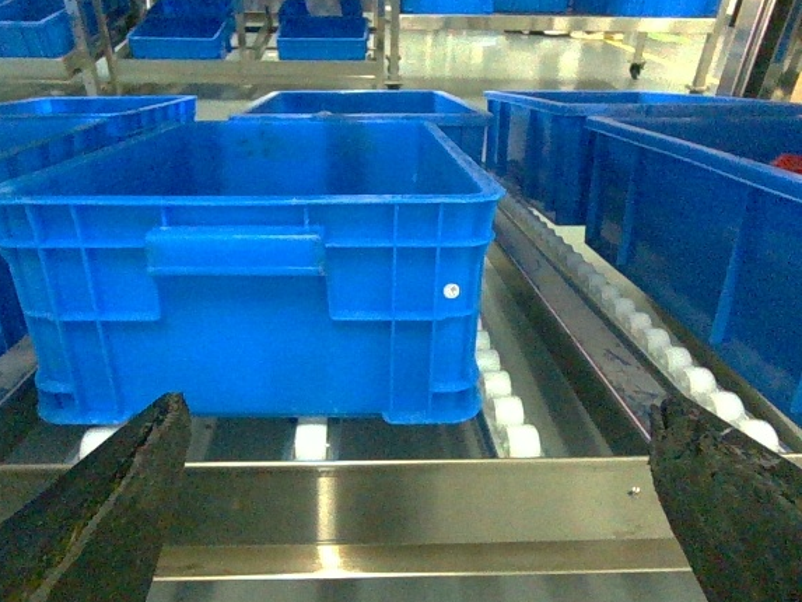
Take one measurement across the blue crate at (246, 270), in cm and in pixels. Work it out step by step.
Physical span ≈ 29.3 cm
Endpoints: (11, 270), (480, 270)
Span in the image = 480 − 11 = 469 px
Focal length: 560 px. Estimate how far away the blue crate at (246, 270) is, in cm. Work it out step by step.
Depth = focal length × physical span ÷ span in the image = 560 × 29.3 ÷ 469 = 35.0 cm
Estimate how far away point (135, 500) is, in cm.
8.0
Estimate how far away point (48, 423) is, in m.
0.419
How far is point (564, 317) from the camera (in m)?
0.517
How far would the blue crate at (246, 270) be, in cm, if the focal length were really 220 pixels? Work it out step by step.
Depth = focal length × physical span ÷ span in the image = 220 × 29.3 ÷ 469 = 13.7 cm
